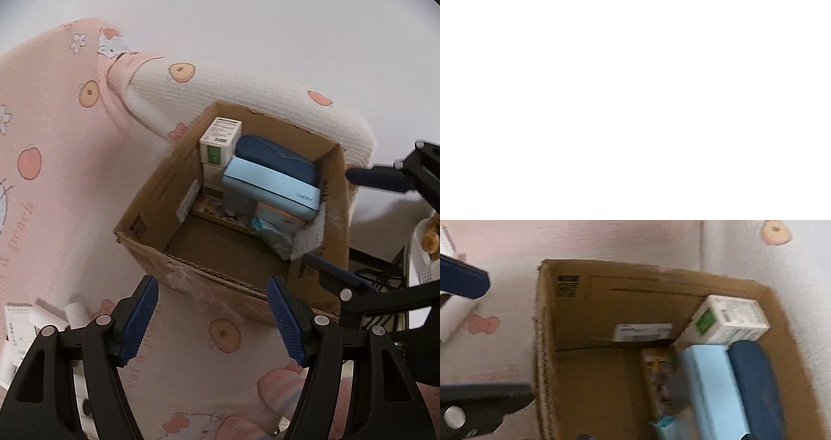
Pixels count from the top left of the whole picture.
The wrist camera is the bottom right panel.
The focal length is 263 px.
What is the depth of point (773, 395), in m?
0.314
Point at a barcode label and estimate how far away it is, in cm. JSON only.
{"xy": [642, 333], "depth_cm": 35.9}
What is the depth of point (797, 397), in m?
0.299
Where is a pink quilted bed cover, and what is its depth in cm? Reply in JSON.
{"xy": [587, 222], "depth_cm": 47.9}
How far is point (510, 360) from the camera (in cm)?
36.7
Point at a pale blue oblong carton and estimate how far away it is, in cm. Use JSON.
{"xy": [717, 405], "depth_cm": 28.8}
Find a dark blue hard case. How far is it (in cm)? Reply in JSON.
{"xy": [757, 394], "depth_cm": 30.6}
